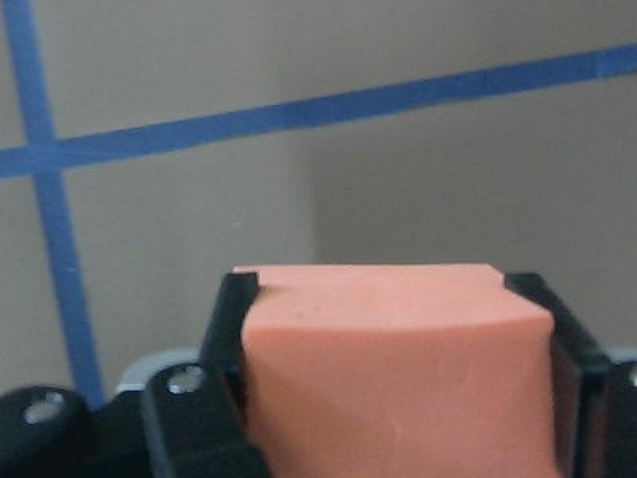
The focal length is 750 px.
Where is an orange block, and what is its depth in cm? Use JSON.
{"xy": [398, 383], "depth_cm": 12.5}
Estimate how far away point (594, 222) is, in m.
0.257
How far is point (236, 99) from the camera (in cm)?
25.5
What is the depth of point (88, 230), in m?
0.252
